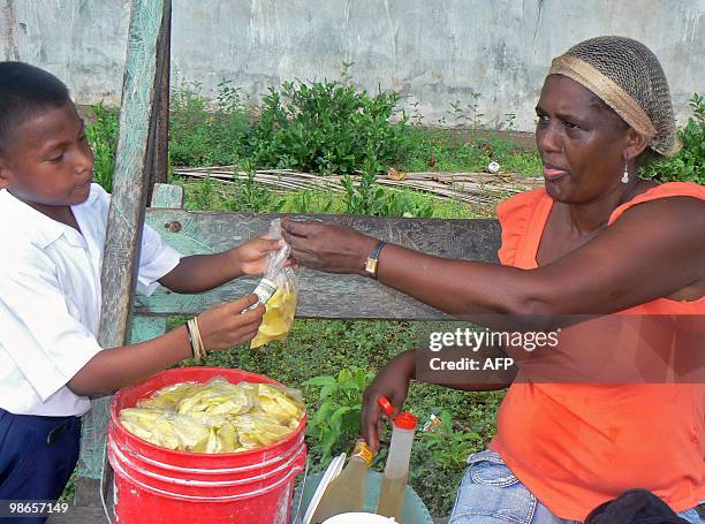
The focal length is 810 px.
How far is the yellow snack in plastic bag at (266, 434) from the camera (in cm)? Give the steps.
Opposite edges: (235, 433), (298, 426)
Actual size ≈ 14.8 cm
Size in pixels = √((298 - 235)² + (433 - 426)²) = 63 px
Distance from the camera = focal length · actual size / size in pixels = 810 · 14.8 / 63 = 190.3 cm
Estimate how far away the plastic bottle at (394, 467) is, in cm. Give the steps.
Opposite edges: (390, 401), (388, 516)
Actual size ≈ 31.9 cm
Size in pixels = √((390 - 388)² + (516 - 401)²) = 115 px
Distance from the camera = focal length · actual size / size in pixels = 810 · 31.9 / 115 = 224.7 cm
